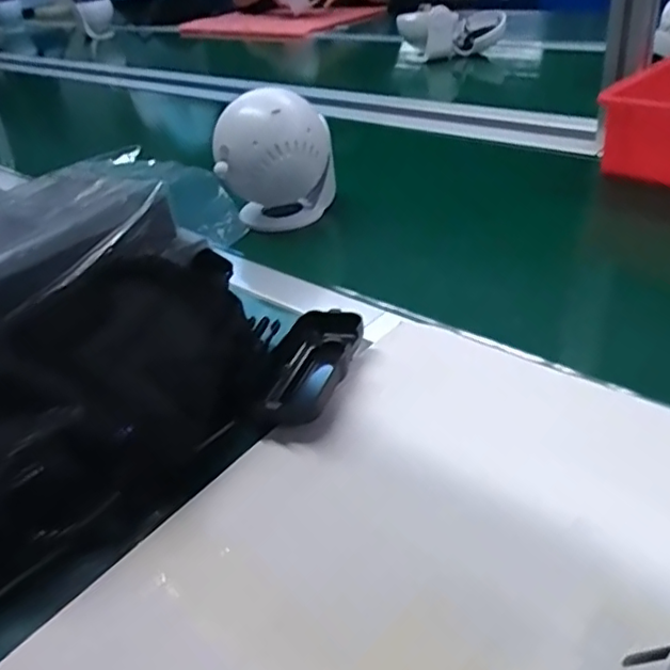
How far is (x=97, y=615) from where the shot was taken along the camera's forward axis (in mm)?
313

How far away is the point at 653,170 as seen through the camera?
0.626 meters

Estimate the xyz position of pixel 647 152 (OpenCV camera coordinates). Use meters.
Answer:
(0.307, -0.180, 0.627)

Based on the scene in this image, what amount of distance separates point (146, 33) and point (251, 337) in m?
1.827

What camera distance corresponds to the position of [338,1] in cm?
168.8

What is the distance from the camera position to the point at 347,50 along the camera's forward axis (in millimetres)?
1674

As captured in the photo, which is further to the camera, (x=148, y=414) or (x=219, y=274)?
(x=219, y=274)

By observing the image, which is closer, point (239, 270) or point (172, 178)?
point (172, 178)

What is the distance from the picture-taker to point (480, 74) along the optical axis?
4.038 ft

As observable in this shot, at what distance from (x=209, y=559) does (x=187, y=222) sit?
291 mm

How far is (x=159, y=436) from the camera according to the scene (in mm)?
372

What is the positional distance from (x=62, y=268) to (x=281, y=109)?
10.50 inches

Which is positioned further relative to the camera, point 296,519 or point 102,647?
point 296,519

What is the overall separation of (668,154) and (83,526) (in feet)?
1.974

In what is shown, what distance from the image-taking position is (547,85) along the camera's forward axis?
126.6 centimetres

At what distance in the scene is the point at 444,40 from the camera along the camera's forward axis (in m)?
1.177

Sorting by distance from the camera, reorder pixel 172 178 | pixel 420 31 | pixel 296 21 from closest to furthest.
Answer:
pixel 172 178 → pixel 420 31 → pixel 296 21

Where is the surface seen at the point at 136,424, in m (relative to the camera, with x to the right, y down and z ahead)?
(-0.115, 0.052, 0.369)

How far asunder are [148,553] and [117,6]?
1.921m

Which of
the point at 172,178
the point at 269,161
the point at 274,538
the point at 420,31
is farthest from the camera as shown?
the point at 420,31

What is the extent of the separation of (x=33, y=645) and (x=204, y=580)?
82 mm

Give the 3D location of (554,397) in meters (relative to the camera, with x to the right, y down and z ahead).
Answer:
(0.138, 0.039, 0.400)

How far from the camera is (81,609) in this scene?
0.315m
